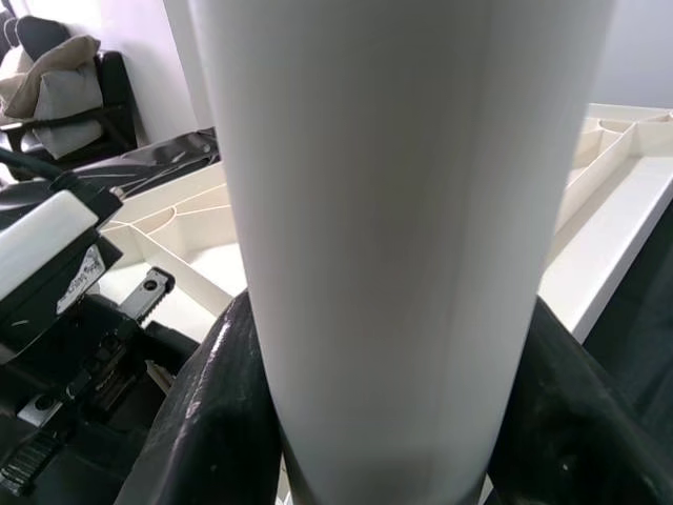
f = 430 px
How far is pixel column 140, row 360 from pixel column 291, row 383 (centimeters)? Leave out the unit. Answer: 16
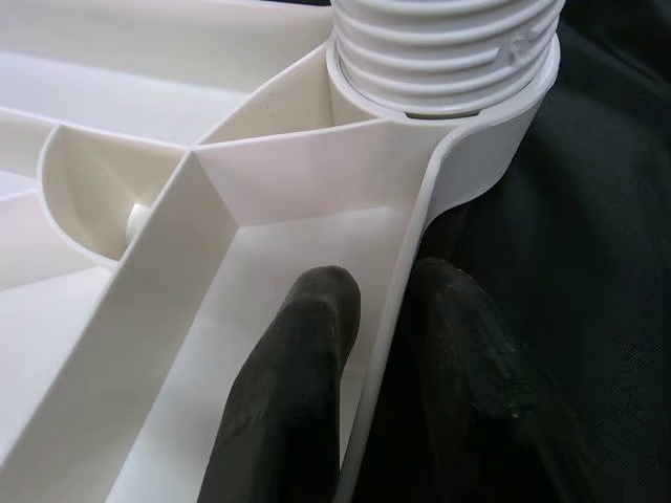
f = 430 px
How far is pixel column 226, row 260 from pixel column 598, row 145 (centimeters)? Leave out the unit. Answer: 13
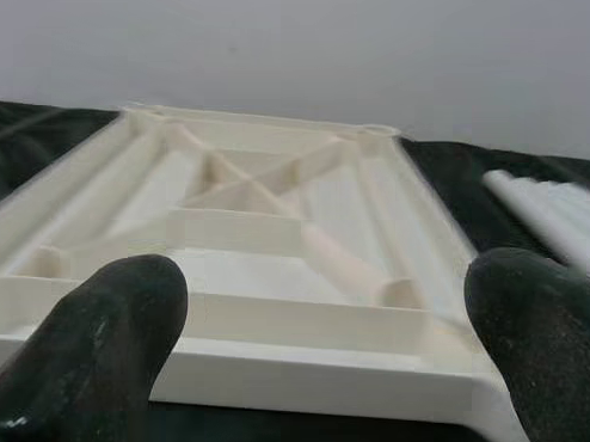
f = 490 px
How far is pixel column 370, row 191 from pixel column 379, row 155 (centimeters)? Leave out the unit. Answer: 13
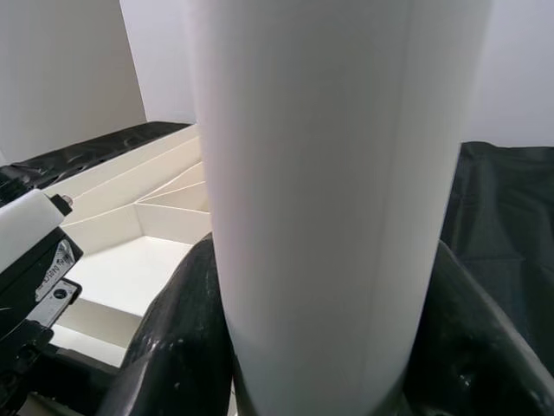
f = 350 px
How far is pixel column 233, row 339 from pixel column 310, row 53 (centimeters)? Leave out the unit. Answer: 5
